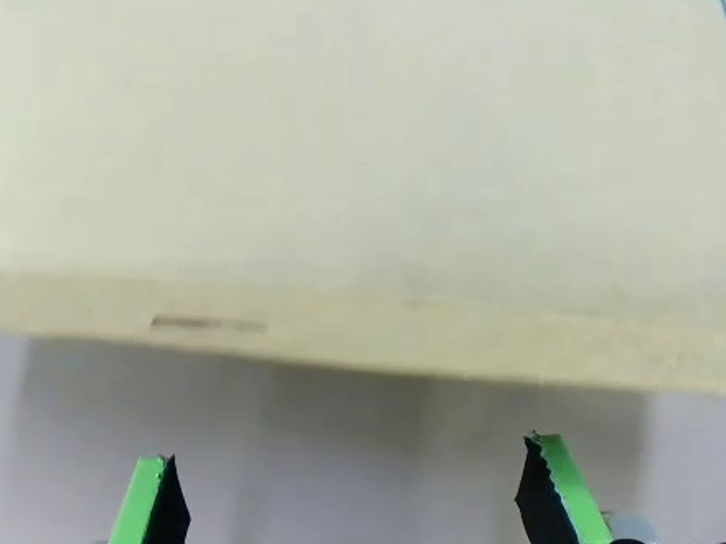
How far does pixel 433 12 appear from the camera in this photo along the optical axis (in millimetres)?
143

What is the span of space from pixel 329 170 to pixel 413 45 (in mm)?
40

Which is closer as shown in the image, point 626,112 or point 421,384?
point 626,112

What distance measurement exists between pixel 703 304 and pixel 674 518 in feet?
0.412

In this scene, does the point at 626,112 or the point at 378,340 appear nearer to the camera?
the point at 378,340

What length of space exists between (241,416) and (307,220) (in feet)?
0.377

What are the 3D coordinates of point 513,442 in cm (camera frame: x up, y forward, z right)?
(-6.1, 20.7, 5.5)

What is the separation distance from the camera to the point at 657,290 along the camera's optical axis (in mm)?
114

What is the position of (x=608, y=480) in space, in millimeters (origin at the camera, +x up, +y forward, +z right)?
(-75, 199, 92)

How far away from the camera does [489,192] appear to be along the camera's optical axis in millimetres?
124

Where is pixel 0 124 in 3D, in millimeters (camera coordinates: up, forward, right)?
(44, 146, -102)

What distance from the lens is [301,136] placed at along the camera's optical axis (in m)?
0.133

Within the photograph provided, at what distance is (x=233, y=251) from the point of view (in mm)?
124

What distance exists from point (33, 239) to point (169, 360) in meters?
0.103

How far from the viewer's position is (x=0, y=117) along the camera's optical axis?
147 millimetres

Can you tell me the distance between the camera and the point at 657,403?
0.209 metres

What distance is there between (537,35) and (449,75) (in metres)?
0.027

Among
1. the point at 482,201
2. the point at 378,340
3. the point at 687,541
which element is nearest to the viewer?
the point at 378,340

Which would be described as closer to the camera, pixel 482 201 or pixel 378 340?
pixel 378 340

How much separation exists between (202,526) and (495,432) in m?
0.113

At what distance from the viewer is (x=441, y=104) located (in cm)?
13.3

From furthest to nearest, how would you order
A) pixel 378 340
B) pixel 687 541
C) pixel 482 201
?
pixel 687 541 → pixel 482 201 → pixel 378 340

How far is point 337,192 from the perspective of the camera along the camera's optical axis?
0.127 metres
